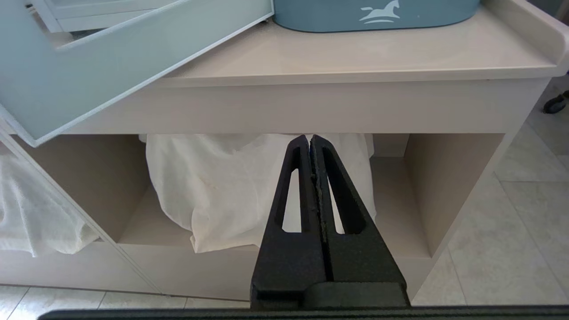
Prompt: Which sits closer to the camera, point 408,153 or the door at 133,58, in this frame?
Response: The door at 133,58.

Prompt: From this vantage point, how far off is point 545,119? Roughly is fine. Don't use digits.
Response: One hundred fifty-two centimetres.

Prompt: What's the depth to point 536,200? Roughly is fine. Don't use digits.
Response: One hundred twenty-two centimetres.

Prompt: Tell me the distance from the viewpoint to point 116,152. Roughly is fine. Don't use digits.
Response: Seventy-eight centimetres.

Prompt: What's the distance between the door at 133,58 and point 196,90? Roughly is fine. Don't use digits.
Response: Nine centimetres.

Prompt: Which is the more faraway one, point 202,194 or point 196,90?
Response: Point 202,194.

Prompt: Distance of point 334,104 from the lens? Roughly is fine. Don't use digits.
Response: Thirty-nine centimetres.

